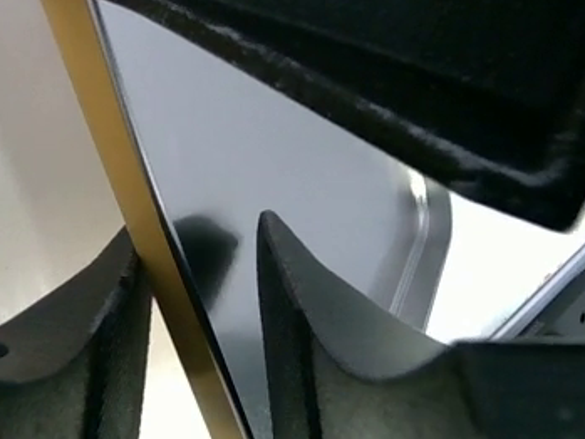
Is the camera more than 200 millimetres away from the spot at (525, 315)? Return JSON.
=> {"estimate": true}
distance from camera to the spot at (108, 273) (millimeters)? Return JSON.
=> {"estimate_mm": 106}
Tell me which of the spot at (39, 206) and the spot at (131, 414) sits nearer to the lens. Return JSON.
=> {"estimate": "spot at (131, 414)"}
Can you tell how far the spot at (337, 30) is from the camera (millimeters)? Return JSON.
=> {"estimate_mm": 66}
